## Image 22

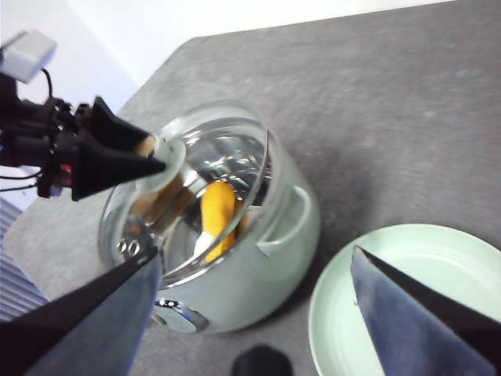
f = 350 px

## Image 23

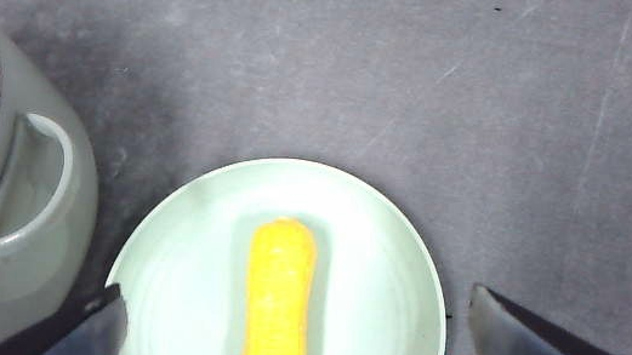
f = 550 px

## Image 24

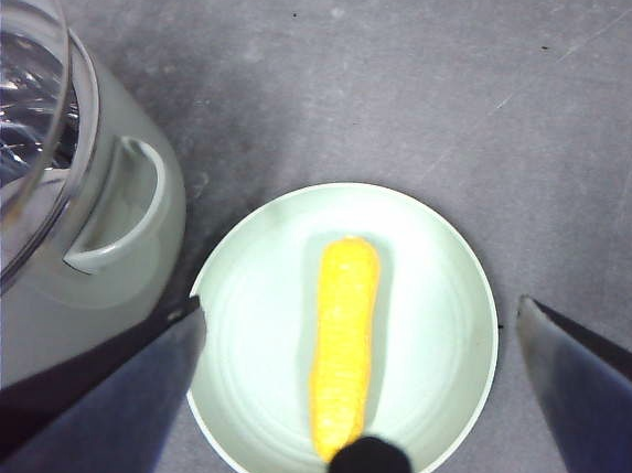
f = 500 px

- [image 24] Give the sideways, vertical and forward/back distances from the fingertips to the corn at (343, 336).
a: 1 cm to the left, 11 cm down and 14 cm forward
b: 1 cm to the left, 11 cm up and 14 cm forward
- a: 1 cm to the left, 11 cm down and 14 cm forward
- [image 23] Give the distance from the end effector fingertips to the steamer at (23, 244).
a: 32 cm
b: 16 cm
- b: 16 cm
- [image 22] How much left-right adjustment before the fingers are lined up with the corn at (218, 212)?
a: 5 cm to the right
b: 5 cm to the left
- b: 5 cm to the left
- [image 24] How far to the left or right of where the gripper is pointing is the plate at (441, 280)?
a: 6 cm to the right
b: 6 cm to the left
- a: 6 cm to the right
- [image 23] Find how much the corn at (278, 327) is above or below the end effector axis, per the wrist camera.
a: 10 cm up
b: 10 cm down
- b: 10 cm down
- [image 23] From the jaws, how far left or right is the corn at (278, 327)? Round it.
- 1 cm to the left
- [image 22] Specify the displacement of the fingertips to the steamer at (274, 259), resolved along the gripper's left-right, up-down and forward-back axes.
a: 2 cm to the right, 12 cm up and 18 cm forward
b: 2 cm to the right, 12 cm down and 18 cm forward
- b: 2 cm to the right, 12 cm down and 18 cm forward
